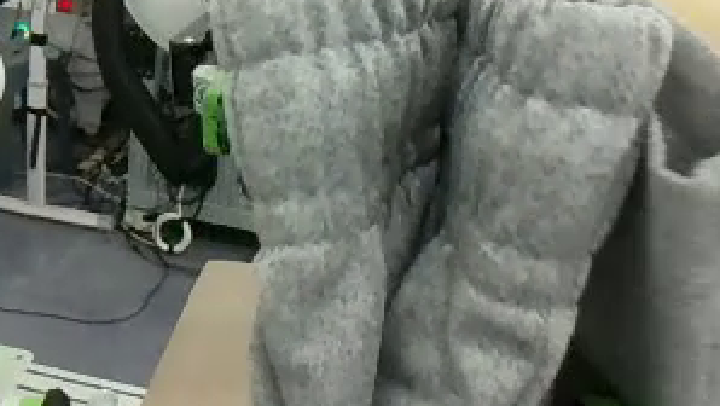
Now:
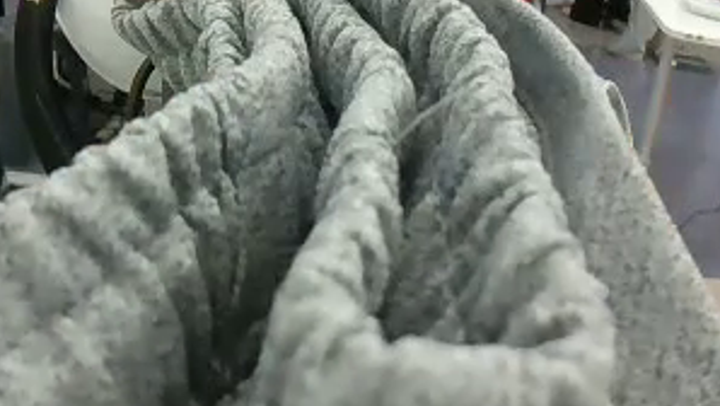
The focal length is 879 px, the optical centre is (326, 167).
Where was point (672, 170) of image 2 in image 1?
hidden
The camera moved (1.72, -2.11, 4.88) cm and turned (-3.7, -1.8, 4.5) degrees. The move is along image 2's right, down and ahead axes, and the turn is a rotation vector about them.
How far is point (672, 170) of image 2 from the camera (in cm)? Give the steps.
Same point in image 1: hidden, so can't triangulate
Estimated depth ≈ 295.2 cm
